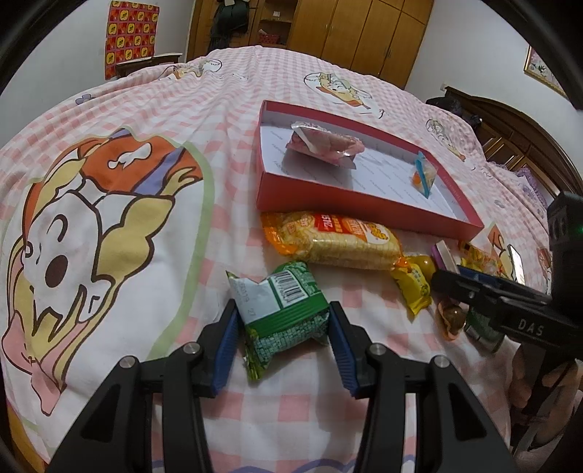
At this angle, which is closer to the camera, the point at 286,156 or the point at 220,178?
the point at 220,178

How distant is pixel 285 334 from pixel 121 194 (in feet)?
0.49

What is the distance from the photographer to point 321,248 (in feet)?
0.43

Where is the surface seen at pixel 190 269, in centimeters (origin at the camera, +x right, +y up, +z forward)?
(-5.4, -1.2, 12.2)

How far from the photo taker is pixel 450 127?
0.79m

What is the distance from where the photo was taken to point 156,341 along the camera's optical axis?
9.6 cm

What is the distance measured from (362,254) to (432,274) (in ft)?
0.23

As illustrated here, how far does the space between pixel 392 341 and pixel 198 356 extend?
0.390 feet

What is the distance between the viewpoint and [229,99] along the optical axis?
26.9cm

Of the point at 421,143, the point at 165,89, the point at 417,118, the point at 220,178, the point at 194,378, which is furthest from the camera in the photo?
the point at 417,118

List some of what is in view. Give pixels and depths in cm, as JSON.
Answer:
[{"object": "red box", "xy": [364, 204], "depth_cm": 15.6}, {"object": "green snack packet", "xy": [288, 320], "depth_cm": 9.9}, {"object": "orange cracker packet", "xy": [335, 237], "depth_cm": 13.4}]

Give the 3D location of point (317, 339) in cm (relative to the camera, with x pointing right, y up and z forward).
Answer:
(1.9, -4.9, 11.4)

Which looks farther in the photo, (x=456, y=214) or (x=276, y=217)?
(x=456, y=214)

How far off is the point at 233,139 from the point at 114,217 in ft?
0.47

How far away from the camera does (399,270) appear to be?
148 millimetres

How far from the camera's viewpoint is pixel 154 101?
24.4 centimetres

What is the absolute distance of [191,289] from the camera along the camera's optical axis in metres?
0.12

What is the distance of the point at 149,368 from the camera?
6.6cm
